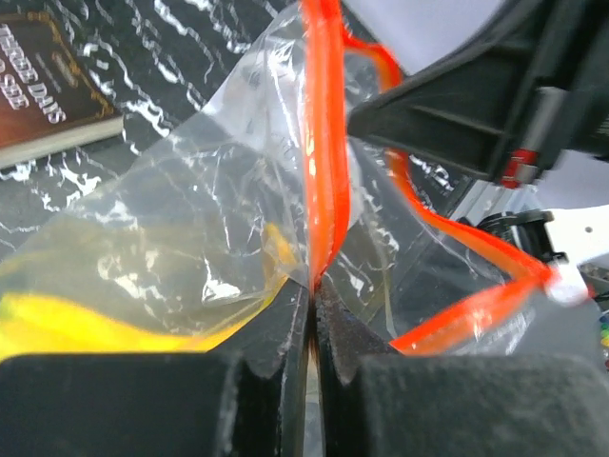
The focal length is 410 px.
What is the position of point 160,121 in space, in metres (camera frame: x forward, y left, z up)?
(0.430, 0.148, 0.111)

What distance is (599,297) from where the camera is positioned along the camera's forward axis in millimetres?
671

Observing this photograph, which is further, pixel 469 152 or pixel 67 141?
pixel 67 141

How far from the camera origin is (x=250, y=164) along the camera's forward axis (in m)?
0.462

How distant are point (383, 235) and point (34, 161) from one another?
36.9 centimetres

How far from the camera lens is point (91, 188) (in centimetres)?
37.6

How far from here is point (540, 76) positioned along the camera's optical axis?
17.8 cm

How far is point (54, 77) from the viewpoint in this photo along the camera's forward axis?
1.263ft

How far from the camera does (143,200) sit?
0.393 m

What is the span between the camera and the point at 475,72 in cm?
19.4

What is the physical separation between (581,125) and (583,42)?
3.6 centimetres

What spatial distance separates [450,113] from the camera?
0.203 meters

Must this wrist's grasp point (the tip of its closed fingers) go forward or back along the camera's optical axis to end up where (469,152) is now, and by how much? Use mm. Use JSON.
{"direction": "forward", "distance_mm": 59}

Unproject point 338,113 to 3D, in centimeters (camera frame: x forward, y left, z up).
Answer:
(13.3, -1.1, 3.7)

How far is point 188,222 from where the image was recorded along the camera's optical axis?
1.328ft

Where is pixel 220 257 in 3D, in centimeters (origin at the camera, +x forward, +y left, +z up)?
(40.7, 8.2, -2.9)

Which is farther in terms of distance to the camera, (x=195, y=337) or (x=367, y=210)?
(x=367, y=210)

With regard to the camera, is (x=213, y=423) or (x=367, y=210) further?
(x=367, y=210)

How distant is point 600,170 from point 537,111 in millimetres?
545

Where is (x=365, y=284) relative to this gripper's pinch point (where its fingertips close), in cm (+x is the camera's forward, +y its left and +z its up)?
(32.2, -6.8, -4.4)

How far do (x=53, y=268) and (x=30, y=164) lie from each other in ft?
0.313

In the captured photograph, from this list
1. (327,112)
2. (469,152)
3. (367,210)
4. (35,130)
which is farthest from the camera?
(367,210)

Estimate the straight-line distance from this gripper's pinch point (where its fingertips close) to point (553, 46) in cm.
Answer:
14.6

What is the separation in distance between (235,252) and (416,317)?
8.87 inches

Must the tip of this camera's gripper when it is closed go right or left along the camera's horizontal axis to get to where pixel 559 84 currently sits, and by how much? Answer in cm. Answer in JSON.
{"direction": "right", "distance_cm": 11.2}

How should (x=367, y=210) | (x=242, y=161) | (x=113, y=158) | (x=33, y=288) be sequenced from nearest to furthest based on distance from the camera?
(x=33, y=288)
(x=113, y=158)
(x=242, y=161)
(x=367, y=210)

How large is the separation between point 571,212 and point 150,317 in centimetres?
41.6
